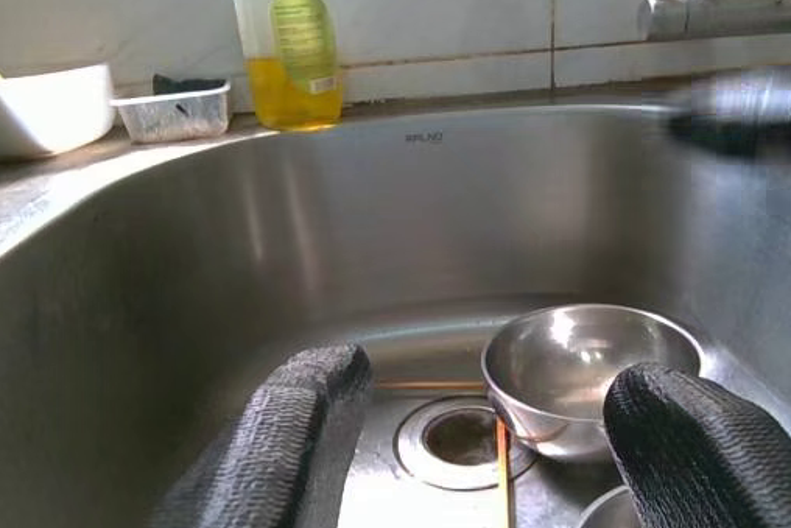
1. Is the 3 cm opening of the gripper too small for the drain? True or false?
True
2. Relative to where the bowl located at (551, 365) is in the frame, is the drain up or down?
down
